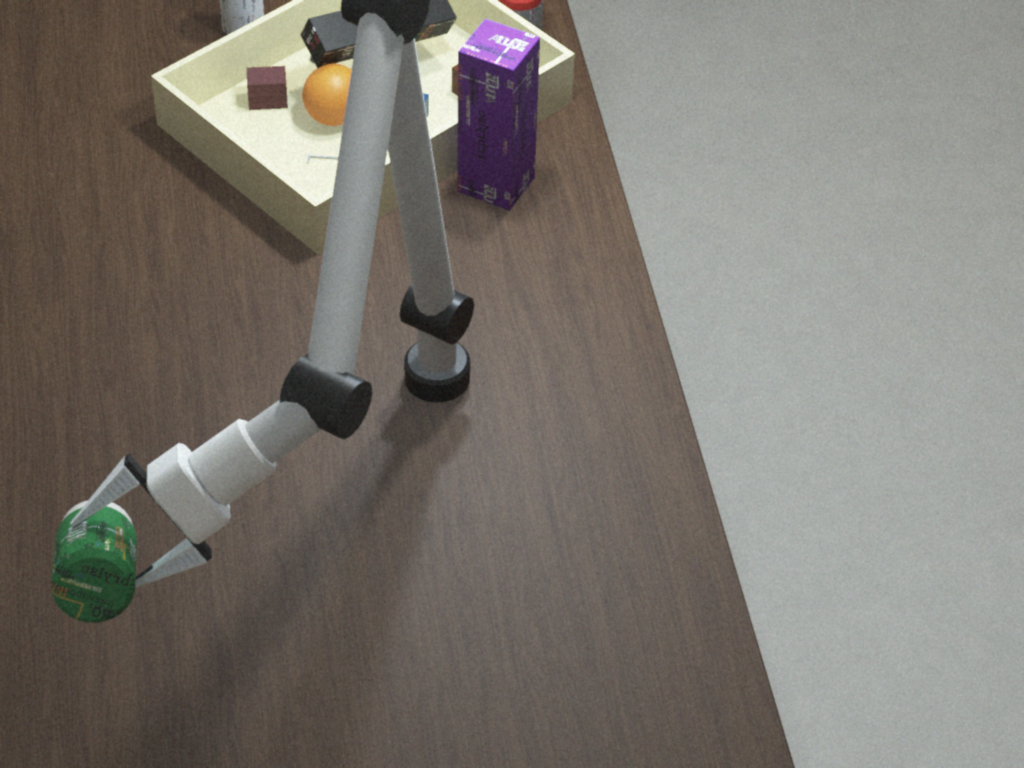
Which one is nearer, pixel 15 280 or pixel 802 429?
pixel 15 280

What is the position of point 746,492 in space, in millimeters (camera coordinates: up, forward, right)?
(-163, 3460, 351)

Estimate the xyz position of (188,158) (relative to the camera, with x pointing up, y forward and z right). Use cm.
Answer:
(26.6, 272.1, -38.1)

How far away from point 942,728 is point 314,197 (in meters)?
1.185

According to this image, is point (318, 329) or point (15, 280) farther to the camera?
point (15, 280)

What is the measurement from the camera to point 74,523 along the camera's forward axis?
1959 mm

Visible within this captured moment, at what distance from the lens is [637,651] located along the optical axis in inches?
88.56

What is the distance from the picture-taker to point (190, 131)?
8.867 feet

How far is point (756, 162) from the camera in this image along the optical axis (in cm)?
396.3

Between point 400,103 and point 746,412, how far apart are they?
1564 millimetres

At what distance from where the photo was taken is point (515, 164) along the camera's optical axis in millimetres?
2632

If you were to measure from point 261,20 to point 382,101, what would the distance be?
2.740ft

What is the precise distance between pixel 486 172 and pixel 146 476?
809 mm

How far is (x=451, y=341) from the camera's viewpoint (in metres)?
2.399

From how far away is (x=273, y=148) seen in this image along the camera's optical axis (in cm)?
273.2

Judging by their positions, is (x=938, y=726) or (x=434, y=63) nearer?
(x=434, y=63)

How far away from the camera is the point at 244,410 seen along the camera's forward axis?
2.453m
